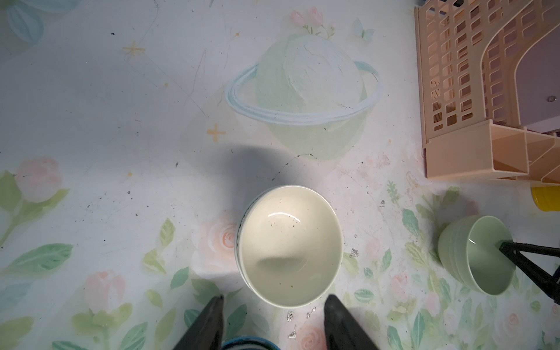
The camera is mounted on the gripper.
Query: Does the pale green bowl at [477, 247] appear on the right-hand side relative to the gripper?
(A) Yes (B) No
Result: (A)
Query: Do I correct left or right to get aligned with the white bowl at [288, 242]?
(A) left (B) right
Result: (B)
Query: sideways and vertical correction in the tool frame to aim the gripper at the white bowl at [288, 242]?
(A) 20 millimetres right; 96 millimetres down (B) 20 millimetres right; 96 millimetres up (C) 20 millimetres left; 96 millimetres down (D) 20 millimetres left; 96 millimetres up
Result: (A)
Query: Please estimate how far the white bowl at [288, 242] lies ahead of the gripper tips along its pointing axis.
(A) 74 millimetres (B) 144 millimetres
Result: (B)
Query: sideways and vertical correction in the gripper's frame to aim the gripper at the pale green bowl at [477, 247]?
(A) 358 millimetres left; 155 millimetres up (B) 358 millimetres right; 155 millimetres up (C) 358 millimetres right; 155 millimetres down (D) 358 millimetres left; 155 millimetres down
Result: (C)
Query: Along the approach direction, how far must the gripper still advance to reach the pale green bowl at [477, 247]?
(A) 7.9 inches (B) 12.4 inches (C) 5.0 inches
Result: (A)
